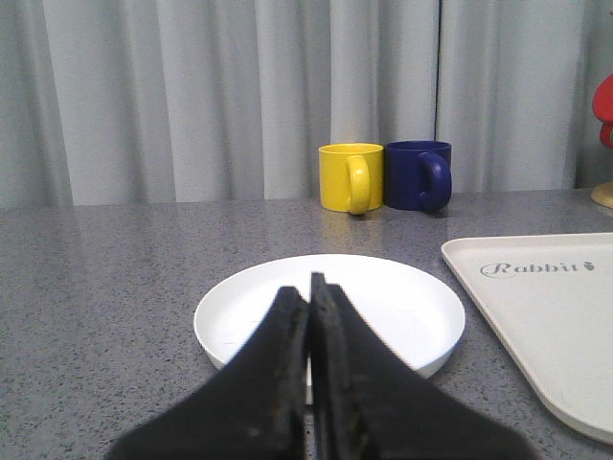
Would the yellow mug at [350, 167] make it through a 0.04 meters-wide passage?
No

